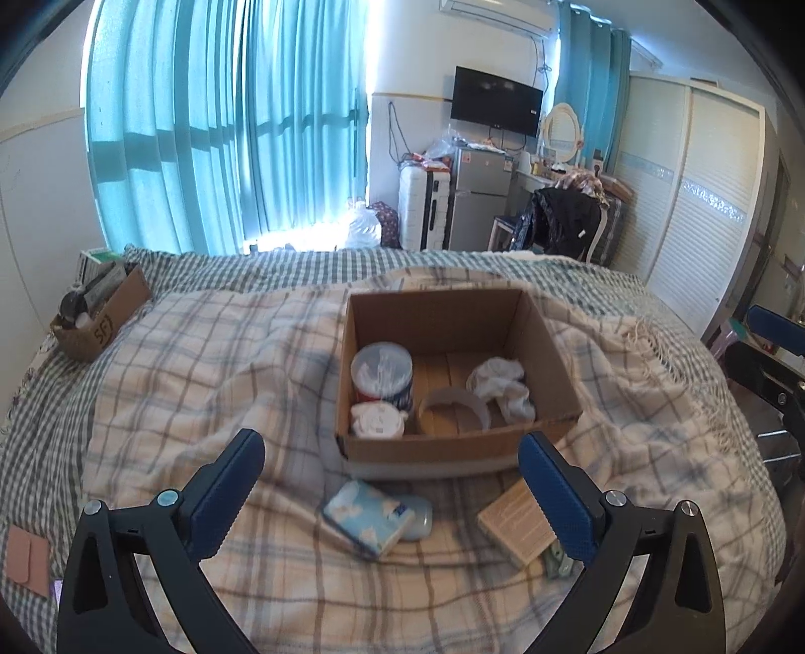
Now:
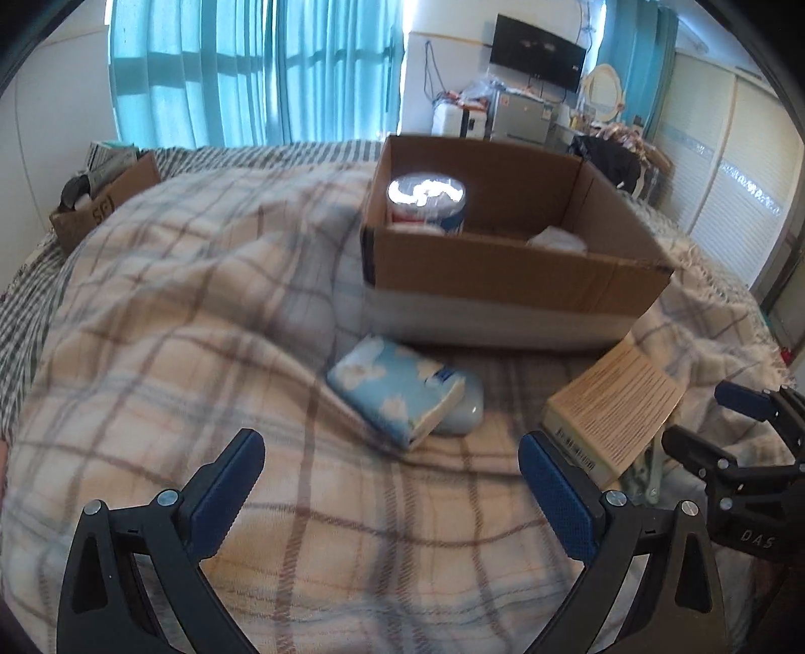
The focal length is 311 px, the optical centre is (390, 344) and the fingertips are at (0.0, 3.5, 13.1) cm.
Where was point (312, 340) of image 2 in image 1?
[310, 488]
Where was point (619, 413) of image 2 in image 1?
[530, 522]
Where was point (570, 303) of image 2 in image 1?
[492, 452]
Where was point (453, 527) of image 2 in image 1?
[414, 599]
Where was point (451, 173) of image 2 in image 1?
[403, 335]
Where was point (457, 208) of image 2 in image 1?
[406, 382]
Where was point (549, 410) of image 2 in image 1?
[478, 521]
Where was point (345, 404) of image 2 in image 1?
[337, 531]
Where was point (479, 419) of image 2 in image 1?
[429, 530]
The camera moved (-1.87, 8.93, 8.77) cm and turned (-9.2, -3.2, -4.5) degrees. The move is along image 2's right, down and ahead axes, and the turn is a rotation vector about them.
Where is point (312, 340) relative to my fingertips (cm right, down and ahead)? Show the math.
Same point in image 1: (310, 488)
Lens distortion: too large to triangulate
Depth by eye ≈ 20.0 cm
Right of the camera = (x - centre x) × depth / focal length = (312 - 390) × 20.0 / 311 = -5.0 cm
Down from the camera = (y - centre y) × depth / focal length = (340 - 344) × 20.0 / 311 = -0.3 cm
Offset = (right, down, depth) - fingertips = (-5.0, -0.3, 20.0) - (0.0, 3.5, 13.1) = (-5.0, -3.8, 6.9) cm
If I closed now, would that point be between the fingertips? no
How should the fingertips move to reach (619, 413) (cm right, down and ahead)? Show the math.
Same point in image 1: (530, 522)
Lens distortion: too large to triangulate
Depth by eye ≈ 16.1 cm
Right of the camera ≈ 15.2 cm
Down from the camera ≈ 4.6 cm
Offset = (right, down, depth) - fingertips = (15.2, 4.6, 16.1) - (0.0, 3.5, 13.1) = (15.2, 1.1, 3.0) cm
If I closed now, would that point be between the fingertips? no
